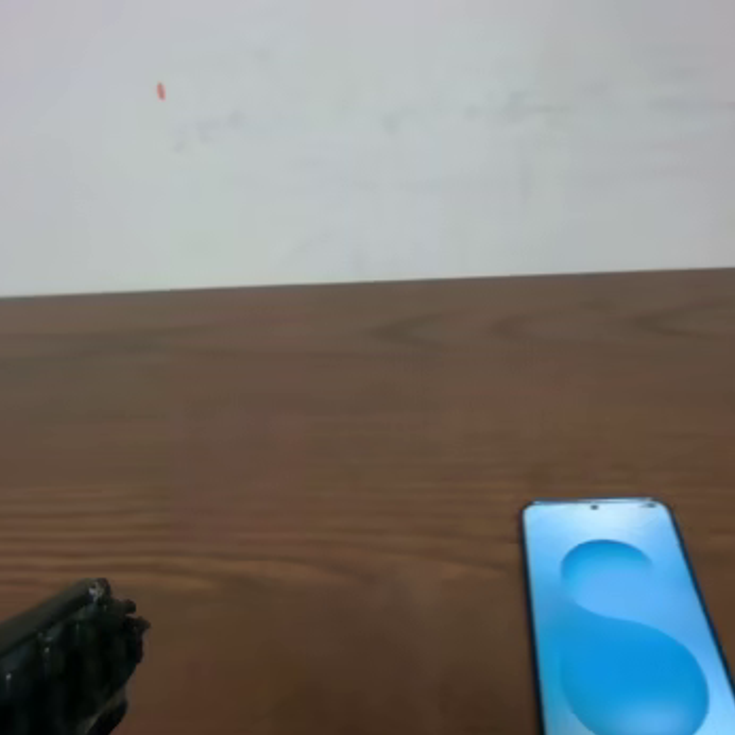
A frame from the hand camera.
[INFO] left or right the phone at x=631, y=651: right
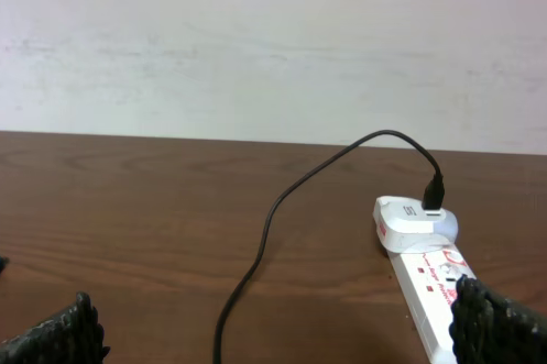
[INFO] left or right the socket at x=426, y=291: right
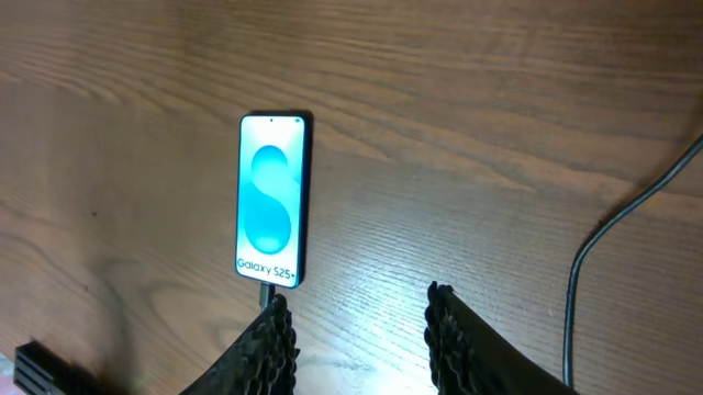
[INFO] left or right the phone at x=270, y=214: left
